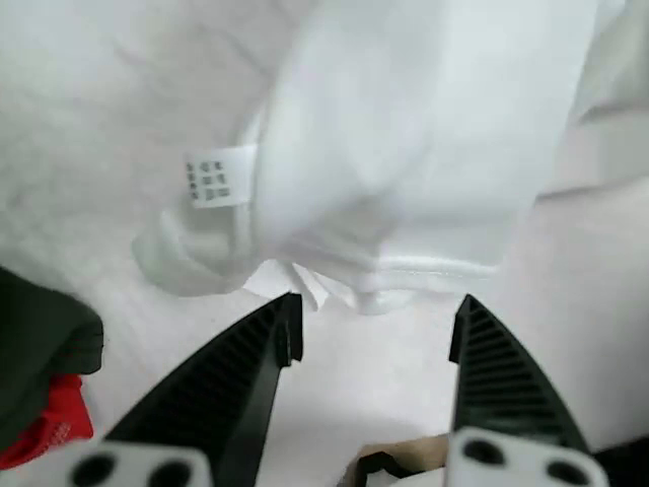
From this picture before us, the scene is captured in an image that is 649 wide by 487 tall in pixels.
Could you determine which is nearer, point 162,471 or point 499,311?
point 162,471

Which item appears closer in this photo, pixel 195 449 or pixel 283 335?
pixel 195 449

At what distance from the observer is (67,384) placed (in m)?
0.189

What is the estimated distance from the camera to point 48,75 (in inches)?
6.17

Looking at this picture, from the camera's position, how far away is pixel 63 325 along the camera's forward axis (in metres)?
0.169

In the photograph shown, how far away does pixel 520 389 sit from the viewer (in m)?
0.089

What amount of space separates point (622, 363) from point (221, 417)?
8.10 inches

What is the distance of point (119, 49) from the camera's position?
0.153 m

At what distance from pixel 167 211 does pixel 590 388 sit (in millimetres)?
209

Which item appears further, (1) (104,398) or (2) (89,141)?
(1) (104,398)

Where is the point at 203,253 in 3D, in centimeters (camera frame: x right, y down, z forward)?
(-4.3, 0.6, 18.0)

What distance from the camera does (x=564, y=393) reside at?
22.1 cm

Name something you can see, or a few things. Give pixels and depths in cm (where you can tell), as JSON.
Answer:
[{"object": "dark cloth", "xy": [41, 355], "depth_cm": 16.5}, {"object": "small label", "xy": [211, 178]}]

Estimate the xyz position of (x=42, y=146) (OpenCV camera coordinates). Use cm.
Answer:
(-9.8, -3.3, 16.7)

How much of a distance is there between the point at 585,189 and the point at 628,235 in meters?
0.030

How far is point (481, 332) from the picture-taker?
108 millimetres

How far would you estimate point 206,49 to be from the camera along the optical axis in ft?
0.503

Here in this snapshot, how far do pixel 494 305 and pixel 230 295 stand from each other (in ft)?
0.368
